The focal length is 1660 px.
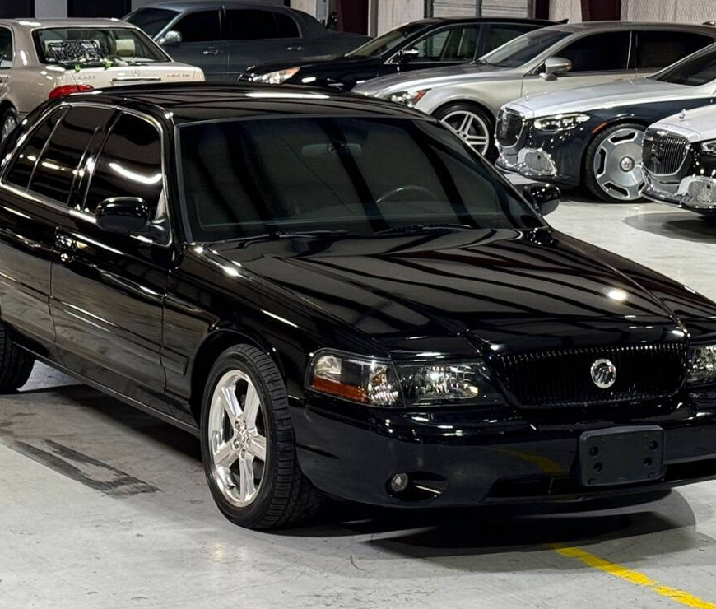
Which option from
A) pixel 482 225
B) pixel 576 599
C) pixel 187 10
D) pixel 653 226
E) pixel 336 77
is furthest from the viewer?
pixel 187 10

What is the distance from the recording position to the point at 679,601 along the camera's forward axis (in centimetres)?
507

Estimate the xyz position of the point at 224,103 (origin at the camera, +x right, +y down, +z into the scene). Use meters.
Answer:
(-0.53, -0.80, 6.63)

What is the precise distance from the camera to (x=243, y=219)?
6137mm

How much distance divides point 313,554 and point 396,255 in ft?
3.79

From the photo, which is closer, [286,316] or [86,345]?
[286,316]

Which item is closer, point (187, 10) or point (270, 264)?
point (270, 264)

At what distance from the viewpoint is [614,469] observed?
17.0ft

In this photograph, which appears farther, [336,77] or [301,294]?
[336,77]

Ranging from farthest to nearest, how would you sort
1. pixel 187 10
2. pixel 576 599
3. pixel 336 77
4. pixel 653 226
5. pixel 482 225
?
pixel 187 10 → pixel 336 77 → pixel 653 226 → pixel 482 225 → pixel 576 599

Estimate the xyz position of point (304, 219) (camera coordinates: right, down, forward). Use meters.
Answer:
(-0.20, -0.32, 6.21)

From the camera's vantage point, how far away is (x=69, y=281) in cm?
659

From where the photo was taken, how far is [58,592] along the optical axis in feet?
16.5

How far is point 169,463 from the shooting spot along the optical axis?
6456 millimetres

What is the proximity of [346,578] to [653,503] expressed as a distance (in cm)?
141

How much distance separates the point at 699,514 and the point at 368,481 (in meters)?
1.49

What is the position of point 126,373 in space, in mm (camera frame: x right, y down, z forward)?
(-874, 259, 6279)

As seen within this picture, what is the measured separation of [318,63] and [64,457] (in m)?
13.2

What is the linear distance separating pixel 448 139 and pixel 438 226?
0.61 m

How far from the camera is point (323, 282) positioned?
18.3ft

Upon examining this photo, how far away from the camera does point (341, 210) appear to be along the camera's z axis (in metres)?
6.30

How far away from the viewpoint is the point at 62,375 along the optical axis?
7954mm

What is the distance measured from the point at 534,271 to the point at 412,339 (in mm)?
851
